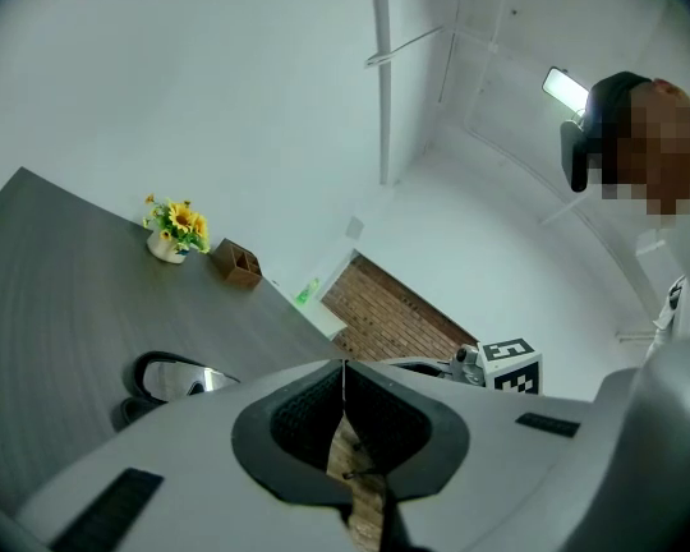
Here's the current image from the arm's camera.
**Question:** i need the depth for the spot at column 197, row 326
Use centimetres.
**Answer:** 37.3 centimetres

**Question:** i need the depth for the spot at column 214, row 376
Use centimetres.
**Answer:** 23.6 centimetres

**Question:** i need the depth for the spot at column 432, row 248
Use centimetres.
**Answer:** 182.3 centimetres

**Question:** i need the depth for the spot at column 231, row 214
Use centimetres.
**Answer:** 74.5 centimetres

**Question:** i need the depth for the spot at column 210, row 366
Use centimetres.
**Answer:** 31.4 centimetres

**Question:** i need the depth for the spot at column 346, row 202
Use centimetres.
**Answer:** 153.4 centimetres

